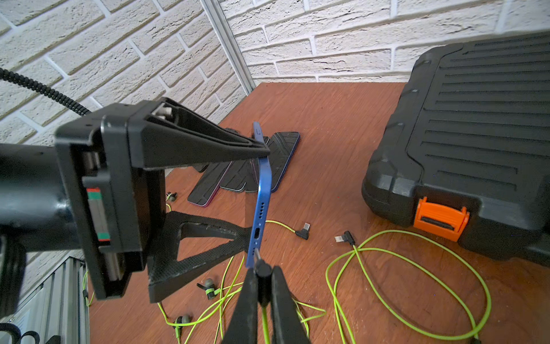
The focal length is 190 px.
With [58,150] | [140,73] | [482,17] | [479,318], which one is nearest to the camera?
[58,150]

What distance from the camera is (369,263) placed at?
223 millimetres

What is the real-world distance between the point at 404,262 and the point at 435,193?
8.1 cm

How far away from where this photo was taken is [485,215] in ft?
0.501

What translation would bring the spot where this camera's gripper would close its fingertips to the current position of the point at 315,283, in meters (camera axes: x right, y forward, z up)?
(0.059, 0.138, -0.078)

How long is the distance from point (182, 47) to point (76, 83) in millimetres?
272

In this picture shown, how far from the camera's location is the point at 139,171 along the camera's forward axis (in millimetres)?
105

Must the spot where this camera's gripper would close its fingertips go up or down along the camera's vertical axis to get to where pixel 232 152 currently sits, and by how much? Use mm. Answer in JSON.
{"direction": "up", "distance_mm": 60}

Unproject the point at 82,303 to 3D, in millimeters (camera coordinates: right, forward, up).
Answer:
(-359, 380, -247)

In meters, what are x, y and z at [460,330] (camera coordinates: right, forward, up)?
(0.168, 0.166, -0.129)

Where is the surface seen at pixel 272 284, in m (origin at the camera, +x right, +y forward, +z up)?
(0.003, 0.080, -0.045)

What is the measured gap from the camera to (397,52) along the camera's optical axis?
375 mm

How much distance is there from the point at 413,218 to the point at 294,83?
48.3 cm

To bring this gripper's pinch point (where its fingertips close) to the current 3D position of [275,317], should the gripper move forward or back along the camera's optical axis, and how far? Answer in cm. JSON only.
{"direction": "back", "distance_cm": 3.0}

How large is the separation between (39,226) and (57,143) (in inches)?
1.62

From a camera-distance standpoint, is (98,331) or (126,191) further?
(98,331)

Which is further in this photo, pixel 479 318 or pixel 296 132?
pixel 296 132

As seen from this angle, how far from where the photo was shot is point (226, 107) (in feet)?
2.316

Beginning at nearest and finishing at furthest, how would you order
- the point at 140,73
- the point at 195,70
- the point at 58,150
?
the point at 58,150 → the point at 140,73 → the point at 195,70

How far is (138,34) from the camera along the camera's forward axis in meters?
0.494

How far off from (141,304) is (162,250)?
0.253 m

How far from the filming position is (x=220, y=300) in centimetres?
26.2

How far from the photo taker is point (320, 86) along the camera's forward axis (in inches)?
20.29

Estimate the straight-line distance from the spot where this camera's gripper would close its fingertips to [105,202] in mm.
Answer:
88

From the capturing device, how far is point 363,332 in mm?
190

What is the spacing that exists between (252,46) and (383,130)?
484 millimetres
